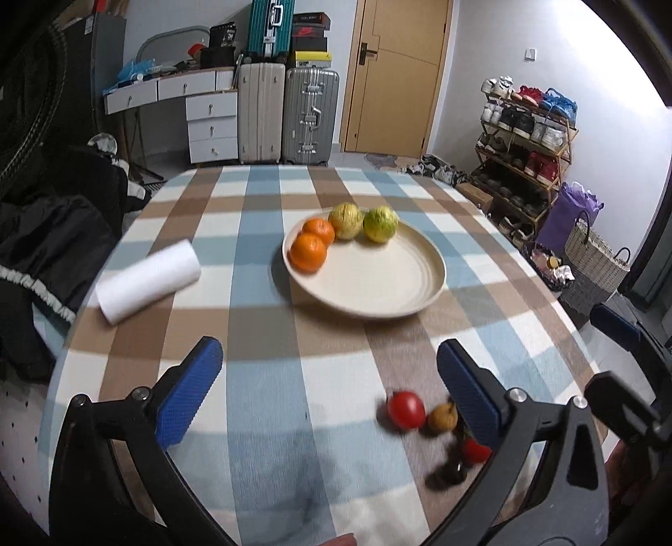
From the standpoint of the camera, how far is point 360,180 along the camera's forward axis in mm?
632

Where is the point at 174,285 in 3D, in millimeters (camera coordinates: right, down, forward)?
(-191, 26, 277)

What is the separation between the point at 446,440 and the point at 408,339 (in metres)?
0.127

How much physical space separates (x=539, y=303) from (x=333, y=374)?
0.391 meters

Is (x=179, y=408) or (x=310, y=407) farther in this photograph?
(x=310, y=407)

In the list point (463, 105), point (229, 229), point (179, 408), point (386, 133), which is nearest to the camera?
point (179, 408)

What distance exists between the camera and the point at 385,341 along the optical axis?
0.275m

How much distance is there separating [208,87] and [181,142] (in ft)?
2.406

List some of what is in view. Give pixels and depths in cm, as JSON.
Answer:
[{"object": "white paper roll", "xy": [148, 279], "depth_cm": 25.0}, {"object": "shoe rack", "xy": [524, 139], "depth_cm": 123.3}, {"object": "cream plate", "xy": [378, 281], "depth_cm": 34.4}, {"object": "red tomato", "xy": [406, 410], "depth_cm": 19.0}]

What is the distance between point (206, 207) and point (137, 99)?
5.746 feet

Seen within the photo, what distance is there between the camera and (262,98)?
162.8 centimetres

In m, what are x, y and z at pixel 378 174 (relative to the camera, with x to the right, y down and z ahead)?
(0.138, -0.253, 0.688)

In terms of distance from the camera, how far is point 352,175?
65.3 cm

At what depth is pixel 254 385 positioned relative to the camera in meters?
0.219

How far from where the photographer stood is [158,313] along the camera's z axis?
0.260 meters

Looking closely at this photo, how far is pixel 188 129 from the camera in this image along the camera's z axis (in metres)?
1.587

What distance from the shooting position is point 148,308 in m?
0.263

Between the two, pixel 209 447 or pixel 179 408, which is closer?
pixel 179 408
